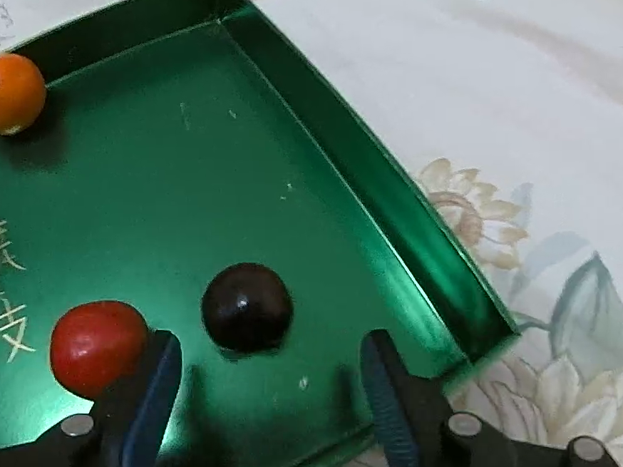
[request] Exchanging the dark plum with the bright red fruit at pixel (98, 345), does the dark plum travel toward the image's right or left side?
[reply] Left
[request] Panning which way, left or right, would be sensible if you want the bright red fruit at pixel (98, 345) centred in the shot?
[reply] Left
